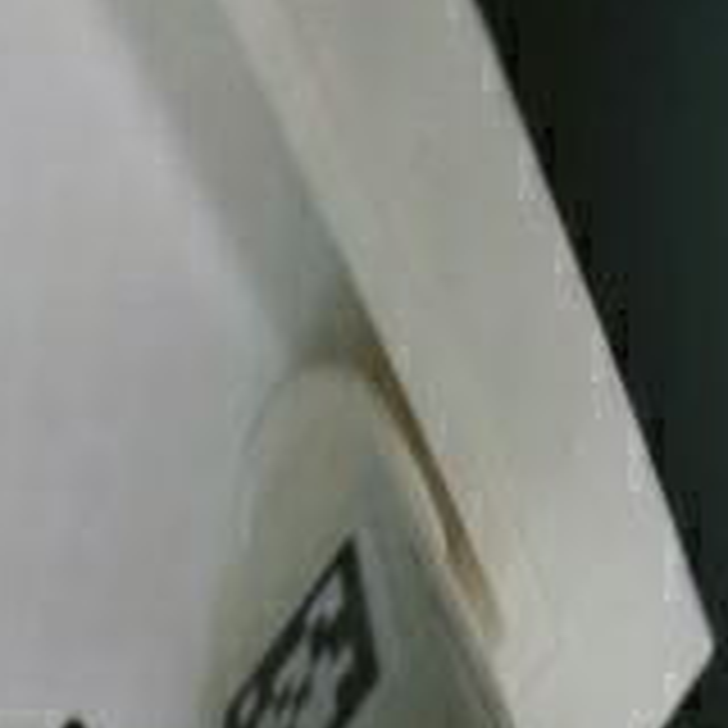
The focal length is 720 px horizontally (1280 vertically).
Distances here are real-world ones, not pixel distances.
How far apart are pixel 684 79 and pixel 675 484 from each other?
0.045m

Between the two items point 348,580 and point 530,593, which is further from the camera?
point 530,593

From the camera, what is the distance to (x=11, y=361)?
12.2 centimetres

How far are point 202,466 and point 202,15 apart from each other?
0.044 meters

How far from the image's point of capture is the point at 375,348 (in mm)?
131

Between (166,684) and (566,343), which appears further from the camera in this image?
(166,684)

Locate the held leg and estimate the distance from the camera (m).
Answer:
[338, 675], 0.073 m

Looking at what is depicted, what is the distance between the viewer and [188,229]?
0.405 ft

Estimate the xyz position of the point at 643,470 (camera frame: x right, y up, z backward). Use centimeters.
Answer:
(4.4, -1.0, -11.6)

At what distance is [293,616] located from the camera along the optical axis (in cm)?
8.6

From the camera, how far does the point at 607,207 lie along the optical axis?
0.137 meters

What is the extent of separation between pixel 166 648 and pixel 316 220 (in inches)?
2.09

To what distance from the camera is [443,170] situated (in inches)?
4.07

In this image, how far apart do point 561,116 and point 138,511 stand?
8.7 cm

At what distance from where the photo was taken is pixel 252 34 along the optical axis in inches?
3.81

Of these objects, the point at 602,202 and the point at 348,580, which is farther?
the point at 602,202

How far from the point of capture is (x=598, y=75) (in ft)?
0.439

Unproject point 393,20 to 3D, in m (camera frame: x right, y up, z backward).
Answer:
(0.004, 0.026, -0.099)
